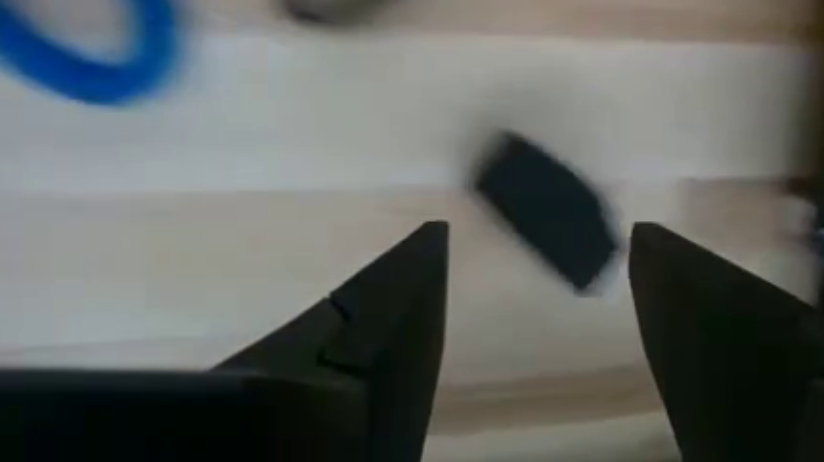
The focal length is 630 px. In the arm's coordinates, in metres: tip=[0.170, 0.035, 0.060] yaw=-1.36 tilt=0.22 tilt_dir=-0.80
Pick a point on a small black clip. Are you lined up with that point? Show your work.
Small black clip: pixel (547, 209)
Where the gripper would land: (467, 140)
Error right in the picture ≈ 0.022 m
Error up in the picture ≈ -0.019 m
Picture right, in the arm's axes = (cos(yaw), sin(yaw)) = (cos(-1.36), sin(-1.36)) = (0.209, -0.978)
Picture up, in the arm's axes = (-sin(yaw), cos(yaw)) = (0.978, 0.209)
Move = error right × picture right + error up × picture up = 0.022 × (0.209, -0.978) + (-0.019) × (0.978, 0.209) = (-0.014, -0.025) m
New position = tip + move = (0.170, 0.035) + (-0.014, -0.025) = (0.156, 0.010) m
Distance to move = √((-0.014)² + (-0.025)²) = 0.029 m
Lined up (within 0.02 m)? 0.029 ≥ 0.02, so no
